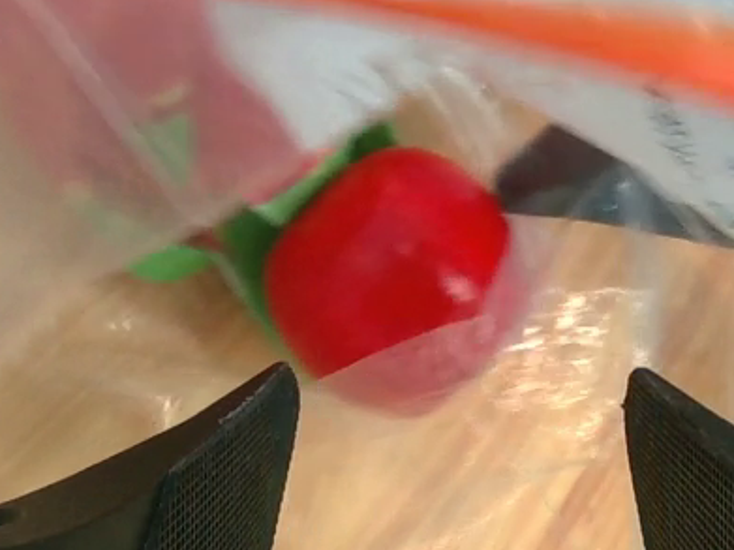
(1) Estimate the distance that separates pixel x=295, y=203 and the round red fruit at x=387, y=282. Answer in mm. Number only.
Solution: 39
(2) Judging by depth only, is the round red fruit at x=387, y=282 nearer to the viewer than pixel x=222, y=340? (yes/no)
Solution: Yes.
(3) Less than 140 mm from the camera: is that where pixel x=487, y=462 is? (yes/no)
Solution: No.
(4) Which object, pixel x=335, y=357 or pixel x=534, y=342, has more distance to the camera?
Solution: pixel x=534, y=342
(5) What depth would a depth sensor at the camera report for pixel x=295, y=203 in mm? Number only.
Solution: 216
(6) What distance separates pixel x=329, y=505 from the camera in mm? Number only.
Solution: 252
